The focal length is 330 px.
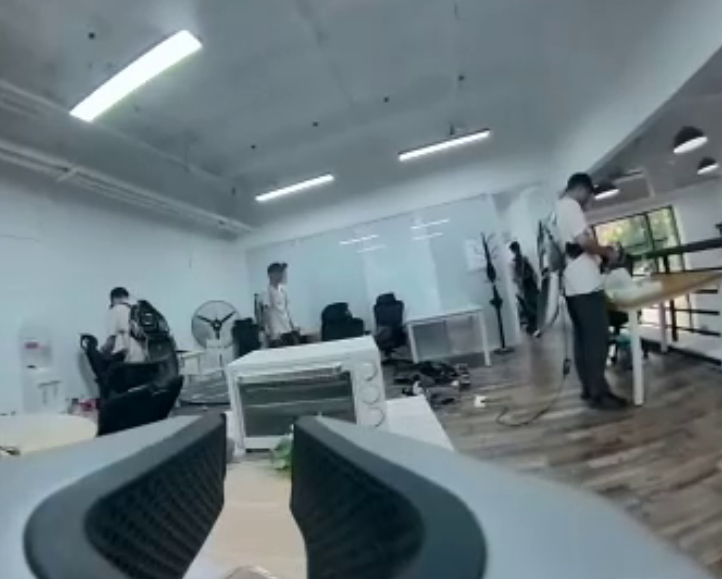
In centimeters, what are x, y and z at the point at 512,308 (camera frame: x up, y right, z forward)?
(-29.4, 228.0, 507.1)

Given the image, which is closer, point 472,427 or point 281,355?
point 281,355

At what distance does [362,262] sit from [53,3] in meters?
5.153

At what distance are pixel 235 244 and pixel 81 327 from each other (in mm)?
3576

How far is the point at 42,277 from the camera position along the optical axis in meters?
2.276

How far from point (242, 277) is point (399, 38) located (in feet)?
15.615

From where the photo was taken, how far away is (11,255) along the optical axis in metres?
1.960

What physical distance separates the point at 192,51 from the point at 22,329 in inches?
114.08

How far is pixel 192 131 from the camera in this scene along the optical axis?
12.370 feet

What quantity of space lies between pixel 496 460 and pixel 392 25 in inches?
153.81

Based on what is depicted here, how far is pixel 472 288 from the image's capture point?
17.031 ft

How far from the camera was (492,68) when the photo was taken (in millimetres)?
4059

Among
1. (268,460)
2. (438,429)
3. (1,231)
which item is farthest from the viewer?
(1,231)

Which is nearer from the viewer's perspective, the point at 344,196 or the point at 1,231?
the point at 1,231

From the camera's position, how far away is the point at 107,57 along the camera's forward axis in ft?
6.610

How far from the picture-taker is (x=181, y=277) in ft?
14.507

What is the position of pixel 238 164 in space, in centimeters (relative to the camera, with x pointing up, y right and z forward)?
(214.4, -201.5, 506.2)

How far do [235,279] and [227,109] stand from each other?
3241 mm

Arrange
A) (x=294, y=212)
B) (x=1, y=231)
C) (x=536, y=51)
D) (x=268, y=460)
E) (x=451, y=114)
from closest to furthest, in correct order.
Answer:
(x=268, y=460) < (x=1, y=231) < (x=536, y=51) < (x=451, y=114) < (x=294, y=212)

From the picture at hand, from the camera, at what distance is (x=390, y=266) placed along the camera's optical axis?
5.449 m

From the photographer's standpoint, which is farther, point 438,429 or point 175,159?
point 175,159

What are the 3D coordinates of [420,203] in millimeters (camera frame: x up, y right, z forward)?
(1378, 1007, 5425)

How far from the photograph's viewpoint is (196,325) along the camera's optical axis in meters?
4.587
